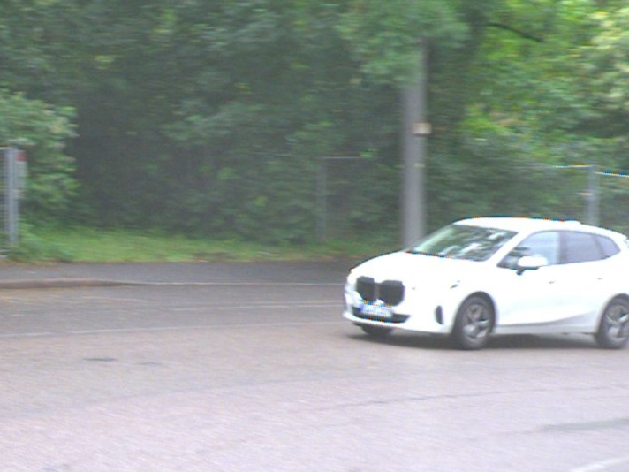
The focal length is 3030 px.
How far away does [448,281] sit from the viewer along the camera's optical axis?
121ft

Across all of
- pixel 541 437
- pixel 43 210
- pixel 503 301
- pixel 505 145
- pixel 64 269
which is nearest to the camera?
pixel 541 437

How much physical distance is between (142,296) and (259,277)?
405 cm

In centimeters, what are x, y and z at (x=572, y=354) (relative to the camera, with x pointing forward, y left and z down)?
(3470, -296, 134)

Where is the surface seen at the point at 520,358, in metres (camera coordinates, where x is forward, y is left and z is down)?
(33.66, -2.30, 1.36)

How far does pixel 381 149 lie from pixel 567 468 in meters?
28.3

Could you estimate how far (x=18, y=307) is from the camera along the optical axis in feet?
117

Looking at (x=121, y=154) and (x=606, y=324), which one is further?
(x=121, y=154)

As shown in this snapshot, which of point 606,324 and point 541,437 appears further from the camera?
point 606,324

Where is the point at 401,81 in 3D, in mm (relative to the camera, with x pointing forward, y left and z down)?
(49307, -1419, -2493)

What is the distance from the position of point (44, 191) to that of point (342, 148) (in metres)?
6.68

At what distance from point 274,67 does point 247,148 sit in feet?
5.40

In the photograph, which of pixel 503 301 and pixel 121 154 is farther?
pixel 121 154

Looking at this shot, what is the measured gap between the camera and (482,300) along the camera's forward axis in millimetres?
36775

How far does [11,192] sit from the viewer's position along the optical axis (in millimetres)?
44590

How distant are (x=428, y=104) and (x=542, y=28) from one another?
3596mm

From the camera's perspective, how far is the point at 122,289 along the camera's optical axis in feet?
128

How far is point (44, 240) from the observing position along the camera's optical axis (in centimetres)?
4396

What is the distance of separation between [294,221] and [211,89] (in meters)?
2.60

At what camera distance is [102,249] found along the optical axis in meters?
44.0

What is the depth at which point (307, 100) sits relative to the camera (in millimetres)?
49793

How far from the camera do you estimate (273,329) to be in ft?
117

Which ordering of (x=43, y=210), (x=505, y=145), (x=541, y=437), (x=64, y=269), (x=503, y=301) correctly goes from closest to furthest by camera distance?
(x=541, y=437) < (x=503, y=301) < (x=64, y=269) < (x=43, y=210) < (x=505, y=145)
